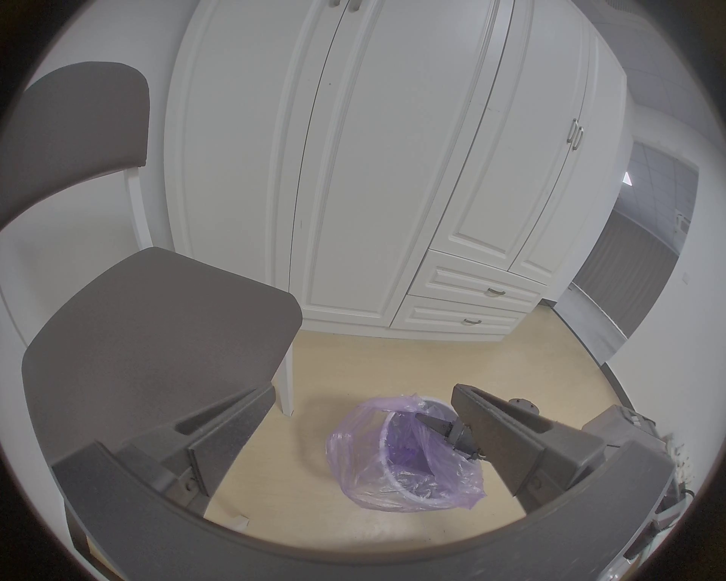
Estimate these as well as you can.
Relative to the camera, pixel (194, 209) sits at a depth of 41.1 cm.
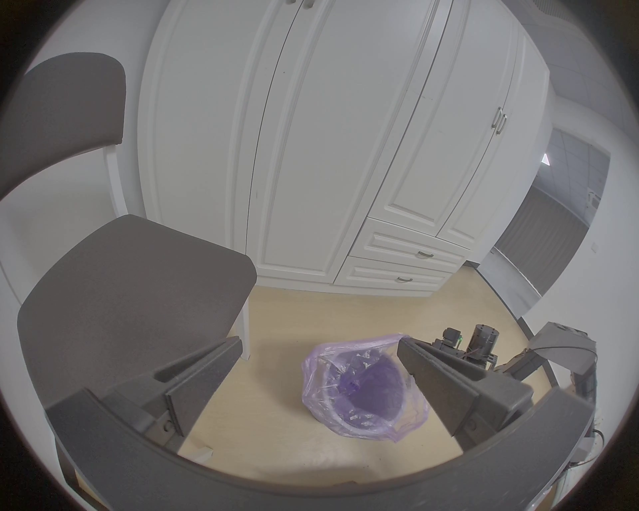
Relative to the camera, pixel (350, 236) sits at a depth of 64.9 cm.
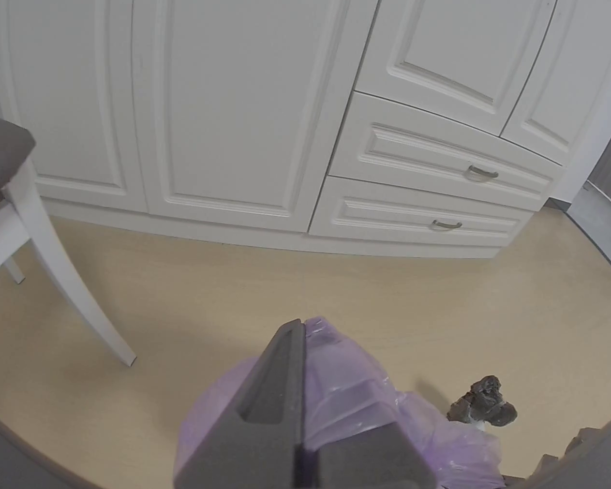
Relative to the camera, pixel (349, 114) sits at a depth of 41.6 cm.
